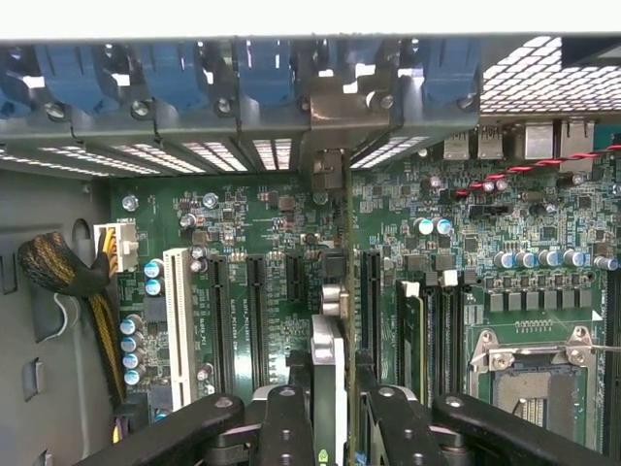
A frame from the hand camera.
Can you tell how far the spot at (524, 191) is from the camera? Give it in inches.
8
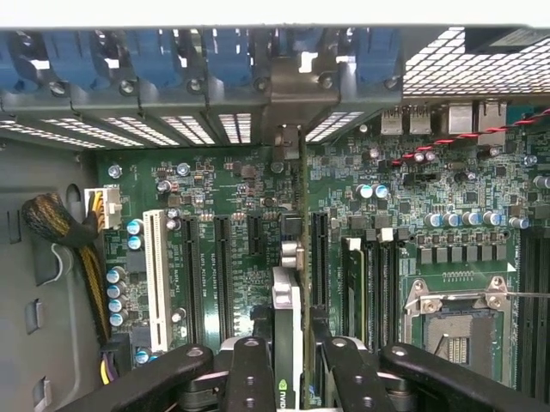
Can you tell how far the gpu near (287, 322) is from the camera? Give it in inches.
5
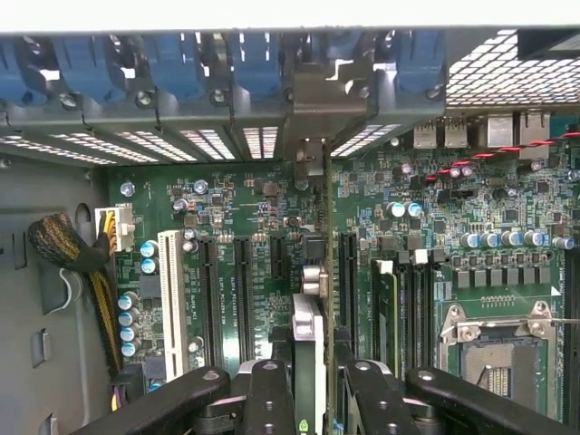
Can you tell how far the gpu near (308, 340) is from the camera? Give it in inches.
5
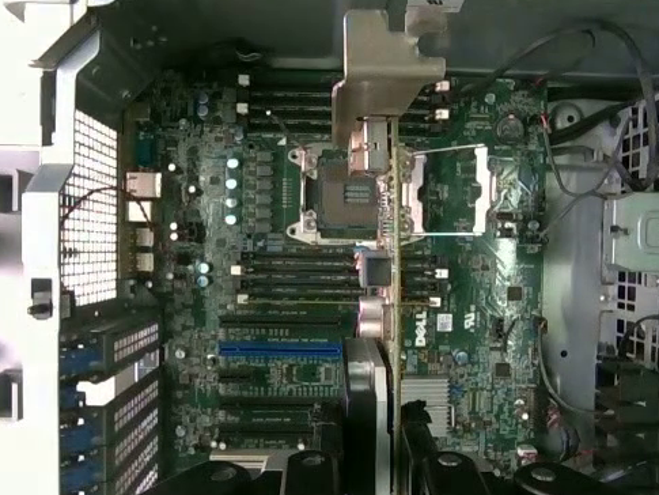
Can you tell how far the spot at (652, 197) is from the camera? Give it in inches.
13
